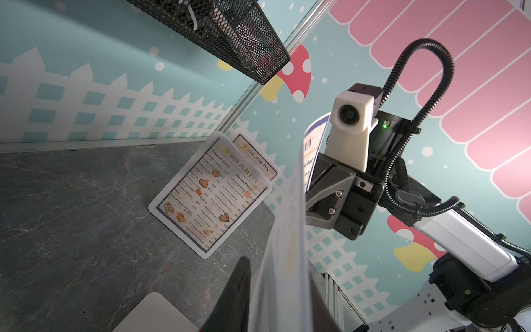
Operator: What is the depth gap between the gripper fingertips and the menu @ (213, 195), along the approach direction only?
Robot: ~26.3 cm
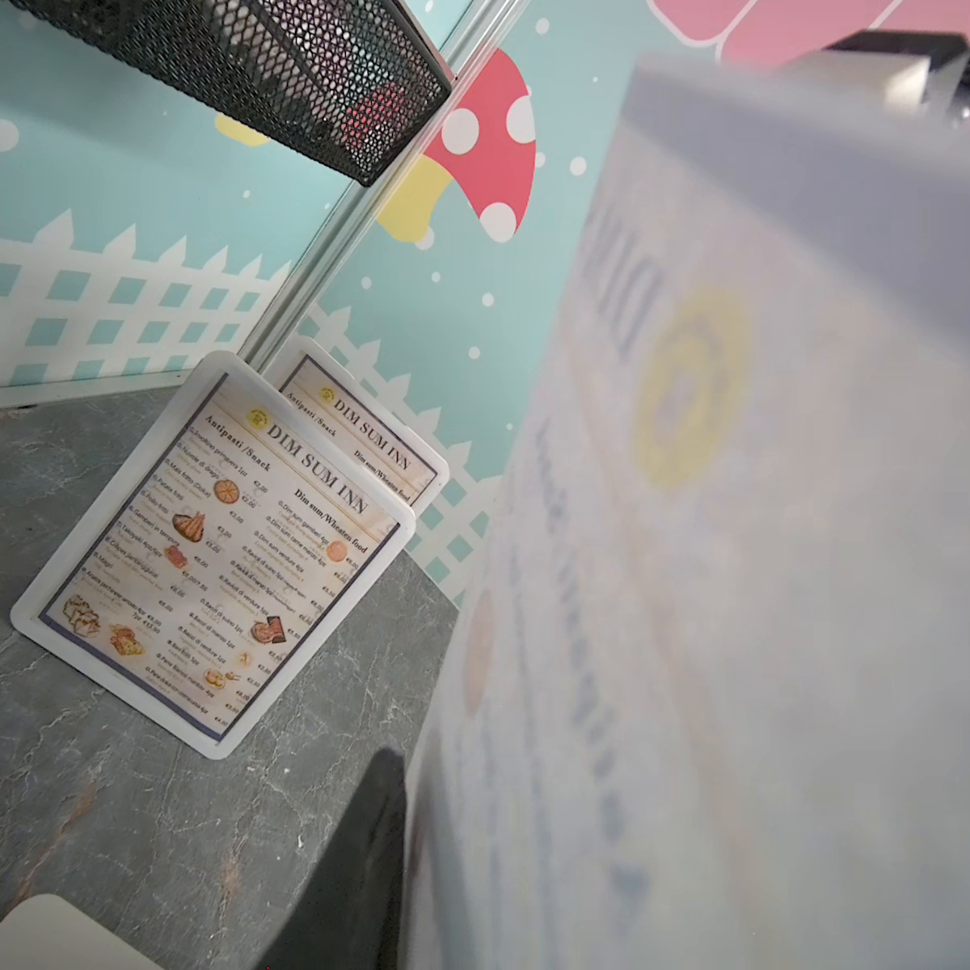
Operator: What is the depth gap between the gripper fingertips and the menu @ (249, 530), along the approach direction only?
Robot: ~24.1 cm
